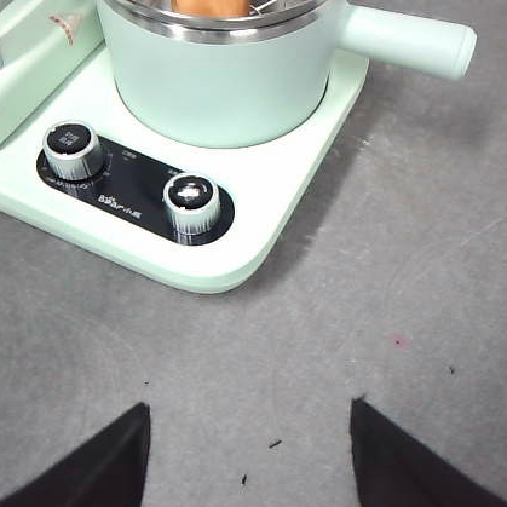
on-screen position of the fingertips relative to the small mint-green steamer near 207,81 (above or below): below
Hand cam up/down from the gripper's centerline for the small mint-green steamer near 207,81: up
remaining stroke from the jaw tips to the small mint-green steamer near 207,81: 9.3 inches
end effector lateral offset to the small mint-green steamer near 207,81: left 0.9 inches
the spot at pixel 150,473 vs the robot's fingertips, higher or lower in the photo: lower
